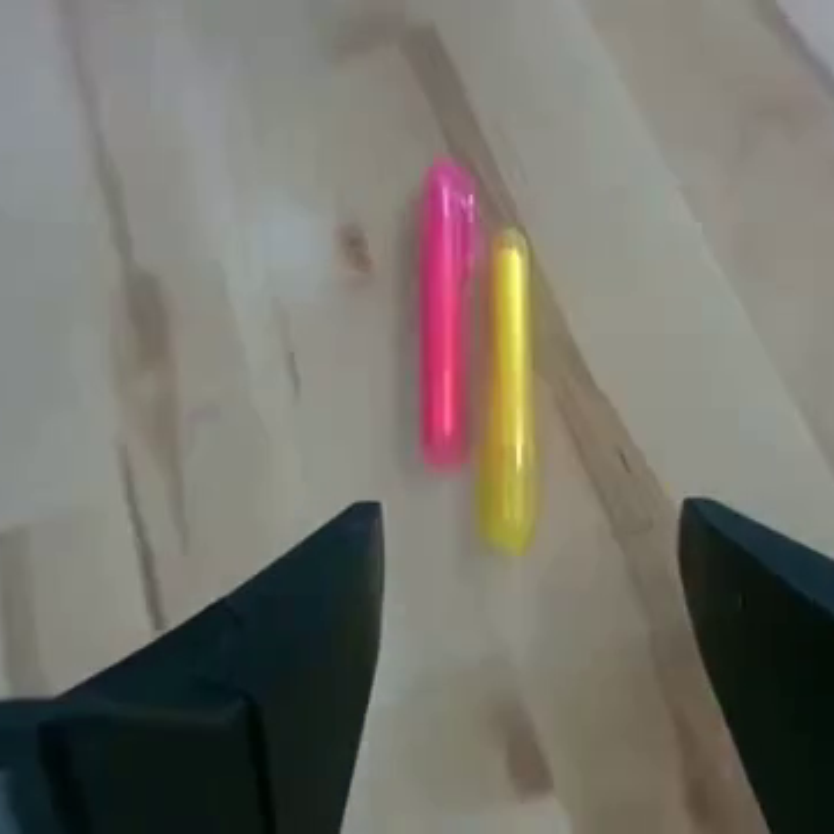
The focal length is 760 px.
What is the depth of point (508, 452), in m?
0.194
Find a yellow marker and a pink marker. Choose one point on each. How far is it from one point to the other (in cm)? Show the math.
Yellow marker: at (508, 381), depth ~ 19.9 cm
Pink marker: at (443, 302), depth ~ 20.7 cm
Offset across the image ~ 2.8 cm
Depth offset = 20.7 - 19.9 = 0.8 cm
Total distance = sqrt(offset across the image**2 + depth offset**2) = sqrt(2.8**2 + 0.8**2) = 2.9 cm
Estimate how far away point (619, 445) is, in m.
0.191
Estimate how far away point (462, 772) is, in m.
0.174
